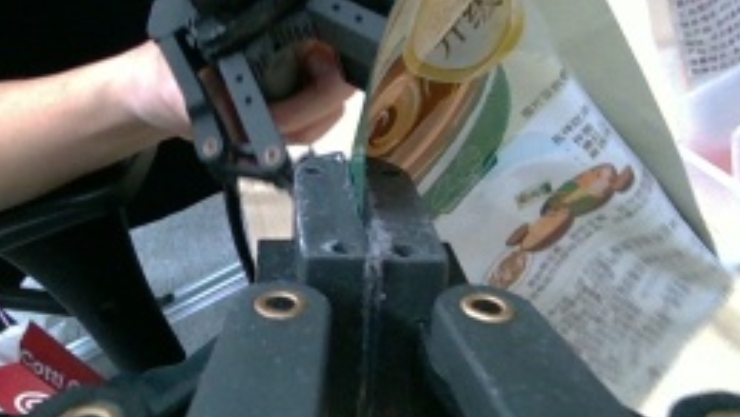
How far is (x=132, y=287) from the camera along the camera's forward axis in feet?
1.599

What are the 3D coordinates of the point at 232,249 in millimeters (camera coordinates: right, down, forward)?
(-318, 95, 1416)

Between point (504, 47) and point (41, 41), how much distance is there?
110.2 cm

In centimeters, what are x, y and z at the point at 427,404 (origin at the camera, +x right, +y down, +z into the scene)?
(0.6, 2.3, 7.8)

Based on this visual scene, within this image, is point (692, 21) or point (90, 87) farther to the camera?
point (90, 87)

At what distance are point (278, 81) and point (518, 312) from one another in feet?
0.666

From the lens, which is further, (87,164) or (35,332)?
(35,332)

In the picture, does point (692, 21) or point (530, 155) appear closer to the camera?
point (530, 155)

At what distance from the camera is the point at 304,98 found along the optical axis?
270mm

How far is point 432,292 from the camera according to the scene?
0.273 feet

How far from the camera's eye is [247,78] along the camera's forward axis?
0.703 feet

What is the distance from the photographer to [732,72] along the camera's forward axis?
9.29 inches

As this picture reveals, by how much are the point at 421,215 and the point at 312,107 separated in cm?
18.6

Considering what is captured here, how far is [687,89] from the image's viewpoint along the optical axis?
238 mm

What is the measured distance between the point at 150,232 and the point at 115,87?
1336 millimetres

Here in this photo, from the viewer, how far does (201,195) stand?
4.466 ft

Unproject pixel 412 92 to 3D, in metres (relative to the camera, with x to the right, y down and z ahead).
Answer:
(0.008, -0.023, 0.124)

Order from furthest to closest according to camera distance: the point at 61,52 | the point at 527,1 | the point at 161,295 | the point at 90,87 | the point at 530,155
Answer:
the point at 161,295 → the point at 61,52 → the point at 90,87 → the point at 530,155 → the point at 527,1

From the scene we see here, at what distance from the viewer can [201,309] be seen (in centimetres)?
131.9

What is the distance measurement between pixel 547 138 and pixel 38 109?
12.68 inches

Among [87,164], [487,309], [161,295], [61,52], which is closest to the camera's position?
[487,309]

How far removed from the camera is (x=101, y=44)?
1044 mm

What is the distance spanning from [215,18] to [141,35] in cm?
93.5
